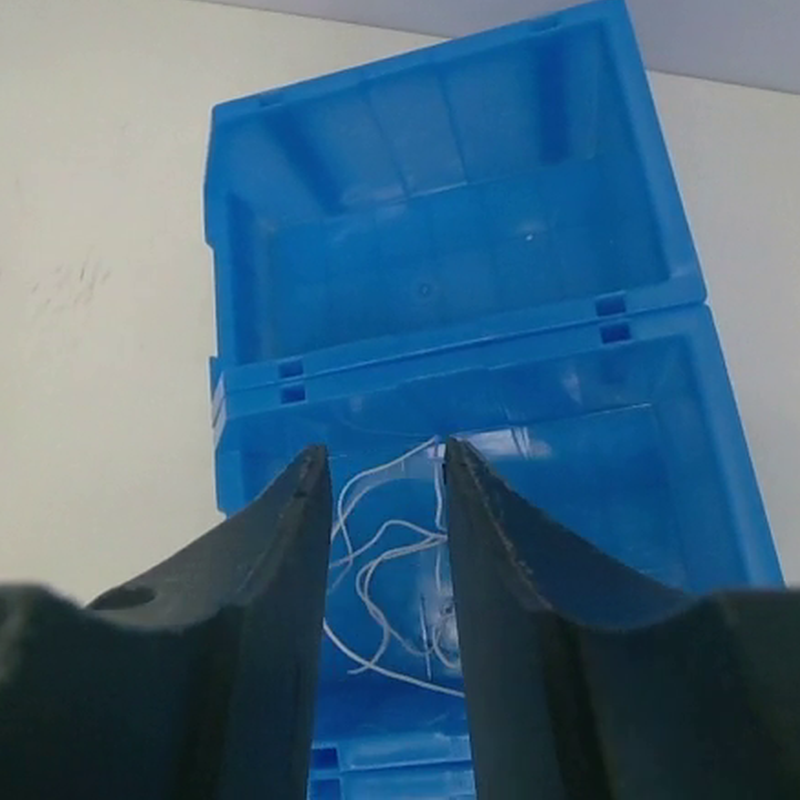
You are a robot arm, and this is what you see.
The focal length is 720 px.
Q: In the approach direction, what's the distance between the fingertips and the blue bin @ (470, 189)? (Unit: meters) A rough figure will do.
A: 0.28
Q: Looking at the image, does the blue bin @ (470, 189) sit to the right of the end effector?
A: Yes.
